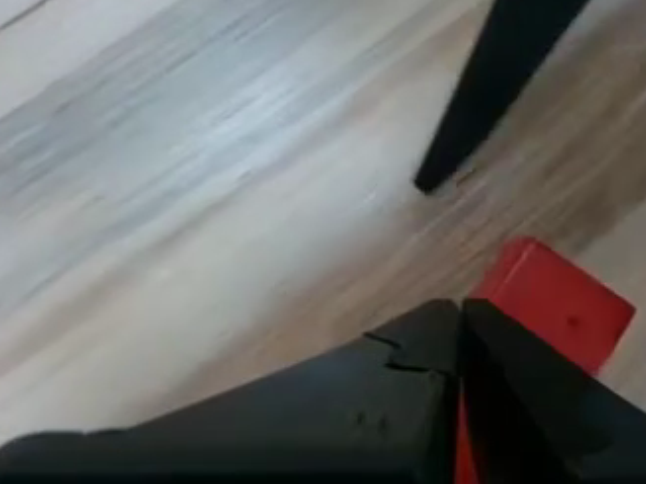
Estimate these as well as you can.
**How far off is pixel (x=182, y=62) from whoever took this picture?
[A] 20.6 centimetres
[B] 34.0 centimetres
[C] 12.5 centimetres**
C

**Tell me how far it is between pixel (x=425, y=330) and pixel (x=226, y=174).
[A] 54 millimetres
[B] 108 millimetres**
A

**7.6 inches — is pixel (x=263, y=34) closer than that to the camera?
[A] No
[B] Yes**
B

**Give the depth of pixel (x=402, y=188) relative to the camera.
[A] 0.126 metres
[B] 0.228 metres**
A

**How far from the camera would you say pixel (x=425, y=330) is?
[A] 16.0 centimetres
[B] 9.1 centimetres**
B

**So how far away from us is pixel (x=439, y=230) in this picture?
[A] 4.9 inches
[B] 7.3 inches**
A

